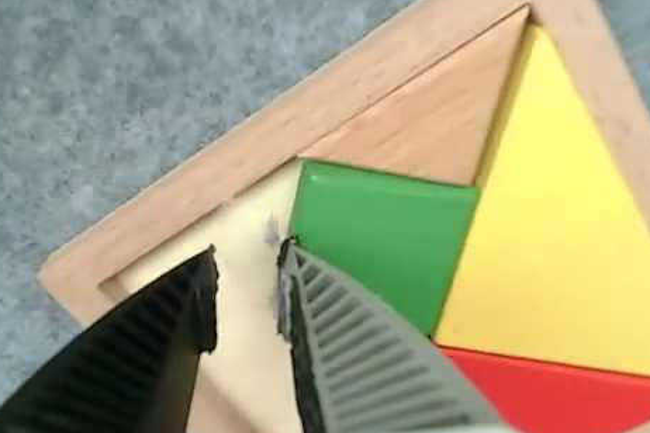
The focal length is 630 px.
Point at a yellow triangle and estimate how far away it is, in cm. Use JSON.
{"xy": [560, 234], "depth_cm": 12.7}
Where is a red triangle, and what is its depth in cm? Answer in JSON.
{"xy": [567, 402], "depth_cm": 14.1}
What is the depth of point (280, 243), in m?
0.139
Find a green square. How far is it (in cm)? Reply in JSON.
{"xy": [384, 246], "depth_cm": 12.7}
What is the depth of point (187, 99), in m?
0.129
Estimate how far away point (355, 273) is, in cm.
12.9
